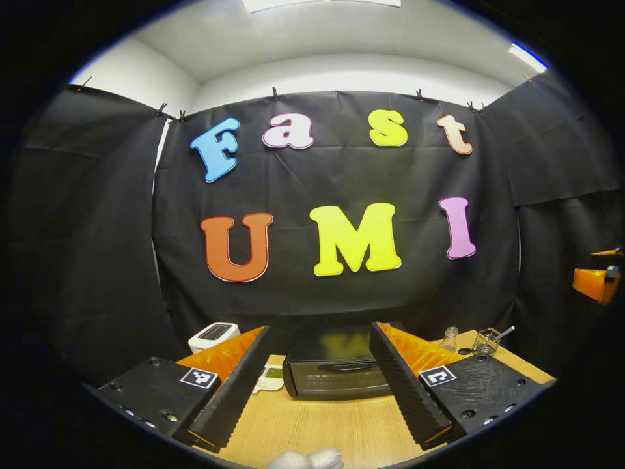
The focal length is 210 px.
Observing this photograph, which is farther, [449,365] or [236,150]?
[236,150]

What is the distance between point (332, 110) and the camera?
2.521ft

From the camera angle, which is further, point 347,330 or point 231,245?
point 231,245

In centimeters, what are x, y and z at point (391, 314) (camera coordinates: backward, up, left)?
(-68.8, -34.3, -29.6)

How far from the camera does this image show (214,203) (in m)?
0.750

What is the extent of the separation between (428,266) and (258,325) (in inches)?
27.49

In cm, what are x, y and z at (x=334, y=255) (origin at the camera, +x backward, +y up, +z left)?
(-73.8, -8.9, -8.2)

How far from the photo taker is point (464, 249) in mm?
684

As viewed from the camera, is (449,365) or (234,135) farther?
(234,135)

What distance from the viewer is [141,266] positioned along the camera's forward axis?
1.892 ft

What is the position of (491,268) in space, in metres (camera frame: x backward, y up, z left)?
(-0.671, -0.163, -0.802)

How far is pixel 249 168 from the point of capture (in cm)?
76.7

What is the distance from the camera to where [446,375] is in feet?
0.183

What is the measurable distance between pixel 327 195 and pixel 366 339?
568 mm

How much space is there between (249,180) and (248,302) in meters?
0.532

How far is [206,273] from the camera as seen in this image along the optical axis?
71.5 cm

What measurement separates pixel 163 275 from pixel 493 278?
1.461 meters

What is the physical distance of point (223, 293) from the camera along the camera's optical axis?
71.1 centimetres

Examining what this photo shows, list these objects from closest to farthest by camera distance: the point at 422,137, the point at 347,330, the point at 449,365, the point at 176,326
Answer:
the point at 449,365 → the point at 347,330 → the point at 176,326 → the point at 422,137

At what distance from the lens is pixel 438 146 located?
743mm

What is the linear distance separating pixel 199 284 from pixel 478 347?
102.9cm

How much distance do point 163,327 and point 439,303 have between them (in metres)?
1.133

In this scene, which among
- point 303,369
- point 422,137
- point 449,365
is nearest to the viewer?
point 449,365
